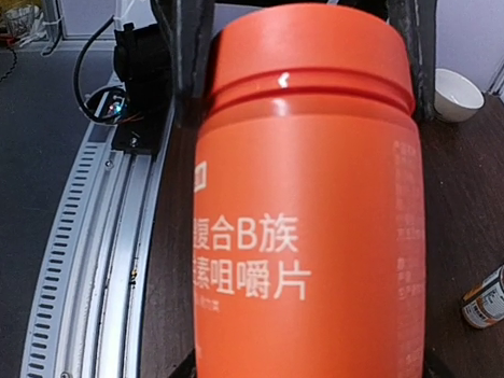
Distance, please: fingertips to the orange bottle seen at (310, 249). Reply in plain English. Measured at the fingertips, my distance to the orange bottle seen at (310, 249) is 55mm.
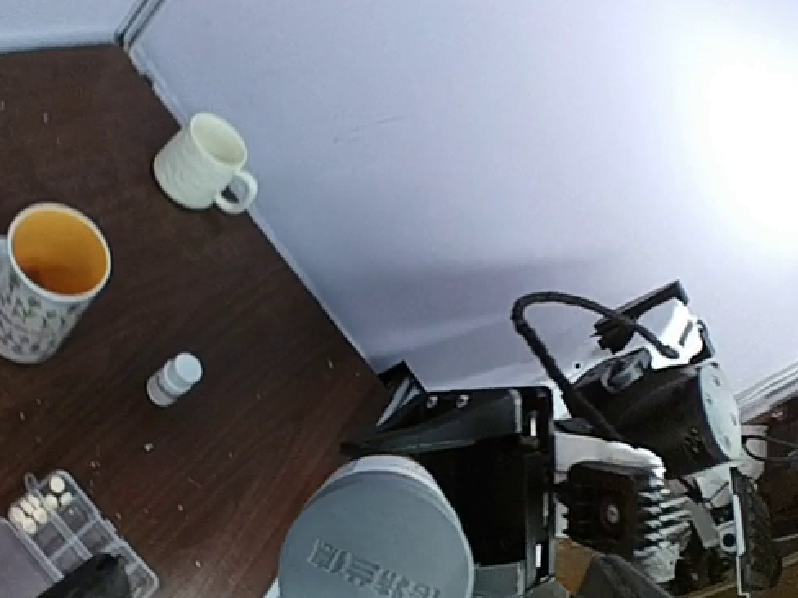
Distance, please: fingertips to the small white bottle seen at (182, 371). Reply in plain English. Measured at the fingertips, my distance to the small white bottle seen at (182, 371) is 424mm.
